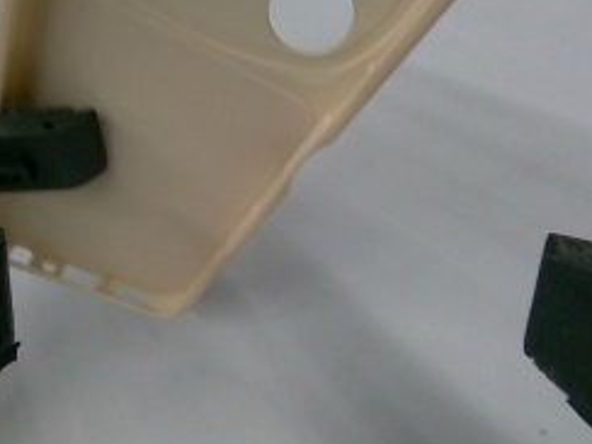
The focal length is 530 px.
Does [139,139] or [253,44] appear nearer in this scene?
[253,44]

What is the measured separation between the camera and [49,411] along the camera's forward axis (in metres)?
0.225

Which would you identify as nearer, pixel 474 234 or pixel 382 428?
pixel 382 428

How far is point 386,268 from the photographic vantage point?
209mm

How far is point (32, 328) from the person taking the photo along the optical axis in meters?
0.259

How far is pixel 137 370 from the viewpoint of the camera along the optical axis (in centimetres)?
22.1

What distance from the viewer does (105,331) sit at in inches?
9.45

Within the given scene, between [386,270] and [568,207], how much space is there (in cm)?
6.5

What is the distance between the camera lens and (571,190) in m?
0.202

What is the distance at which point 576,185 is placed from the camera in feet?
0.665

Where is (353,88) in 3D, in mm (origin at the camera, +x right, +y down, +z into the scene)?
(12, -29, 118)

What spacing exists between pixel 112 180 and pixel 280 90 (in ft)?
0.190

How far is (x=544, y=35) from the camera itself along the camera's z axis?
0.250 meters

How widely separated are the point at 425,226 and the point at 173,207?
0.105 m

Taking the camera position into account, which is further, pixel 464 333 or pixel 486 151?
pixel 486 151

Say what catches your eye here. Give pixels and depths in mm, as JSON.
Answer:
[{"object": "case", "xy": [188, 98], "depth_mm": 126}]

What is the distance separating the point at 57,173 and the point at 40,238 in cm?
4.5

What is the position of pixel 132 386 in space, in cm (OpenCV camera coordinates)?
(-6.9, 7.0, 21.7)
